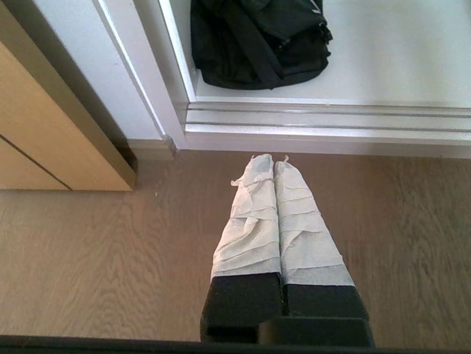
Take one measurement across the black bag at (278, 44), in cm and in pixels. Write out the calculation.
Actual size ~ 33.8 cm
Opposite edges: (192, 44), (326, 44)
Apparent size = 326 - 192 = 134 px
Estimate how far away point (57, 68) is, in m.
0.548
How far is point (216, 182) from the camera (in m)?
0.793
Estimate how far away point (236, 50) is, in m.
0.714
